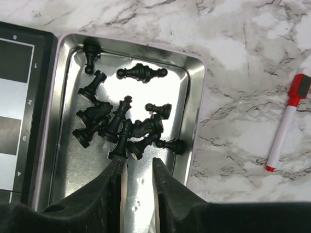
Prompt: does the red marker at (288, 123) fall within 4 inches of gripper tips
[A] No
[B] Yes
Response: [A] No

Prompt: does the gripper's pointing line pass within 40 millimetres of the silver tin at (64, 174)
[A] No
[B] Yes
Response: [A] No

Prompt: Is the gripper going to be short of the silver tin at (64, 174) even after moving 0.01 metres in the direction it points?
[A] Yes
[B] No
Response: [A] Yes

